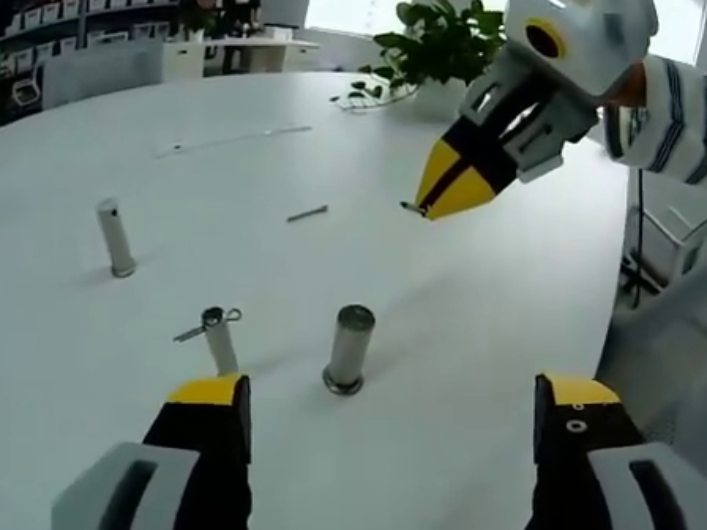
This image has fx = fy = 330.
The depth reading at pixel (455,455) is 17.8 cm.
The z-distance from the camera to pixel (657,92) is 13.2 cm.
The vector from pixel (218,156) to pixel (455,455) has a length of 45.5 cm.
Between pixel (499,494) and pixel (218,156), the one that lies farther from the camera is pixel (218,156).
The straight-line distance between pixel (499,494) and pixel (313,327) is 17.4 cm.
